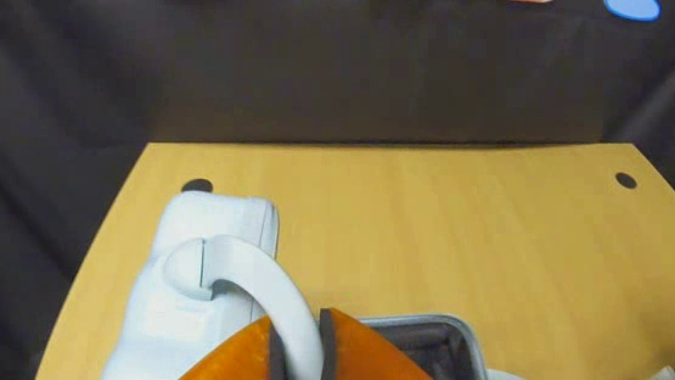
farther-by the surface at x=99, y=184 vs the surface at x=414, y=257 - 0.174 m
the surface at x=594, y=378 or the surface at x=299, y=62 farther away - The surface at x=299, y=62
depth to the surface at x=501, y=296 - 0.366 m
